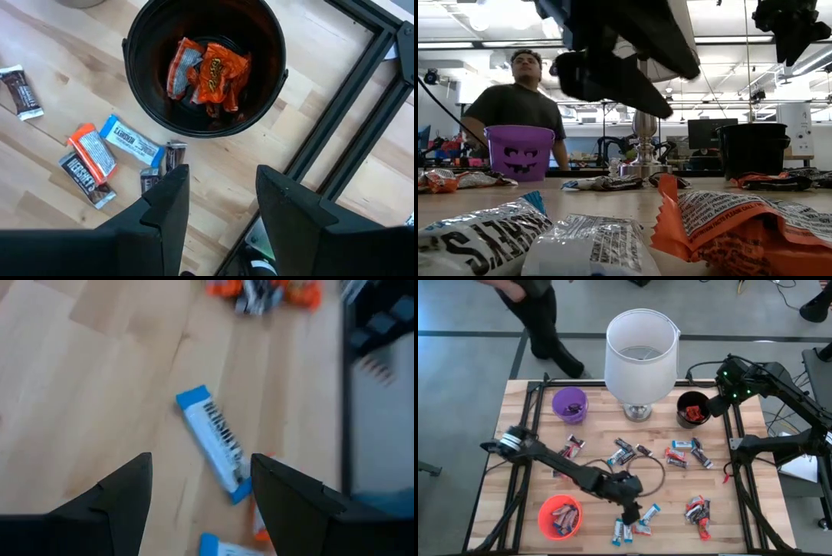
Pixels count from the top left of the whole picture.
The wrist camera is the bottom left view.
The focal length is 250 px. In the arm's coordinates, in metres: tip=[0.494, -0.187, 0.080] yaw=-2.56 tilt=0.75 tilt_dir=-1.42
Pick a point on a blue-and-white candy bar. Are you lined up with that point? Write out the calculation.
Blue-and-white candy bar: at (214, 442)
Going straight down, the gripper lands at: (156, 478)
Offset right in the picture: about 0.041 m
Offset up in the picture: about 0.026 m
Picture right, in the arm's axes = (cos(yaw), sin(yaw)) = (cos(-2.56), sin(-2.56)) = (-0.836, -0.549)
Picture up, in the arm's axes = (-sin(yaw), cos(yaw)) = (0.549, -0.836)
Move = offset right * picture right + offset up * picture up = 0.041 * (-0.836, -0.549) + 0.026 * (0.549, -0.836) = (-0.020, -0.044) m
Goal = tip + move = (0.494, -0.187) + (-0.020, -0.044) = (0.474, -0.231) m
Distance to move = sqrt((-0.020)^2 + (-0.044)^2) = 0.048 m
Lined up (within 0.02 m)? 0.048 >= 0.02, so no
